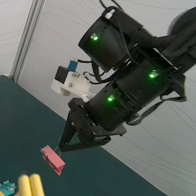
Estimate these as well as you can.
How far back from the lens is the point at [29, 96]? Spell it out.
twenty-nine inches
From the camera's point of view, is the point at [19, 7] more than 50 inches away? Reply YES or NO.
NO
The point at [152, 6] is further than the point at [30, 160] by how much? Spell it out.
seven inches
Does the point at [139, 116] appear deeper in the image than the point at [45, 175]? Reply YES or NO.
NO
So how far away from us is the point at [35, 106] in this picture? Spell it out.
twenty-seven inches
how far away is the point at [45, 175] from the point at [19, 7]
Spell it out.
twenty-one inches
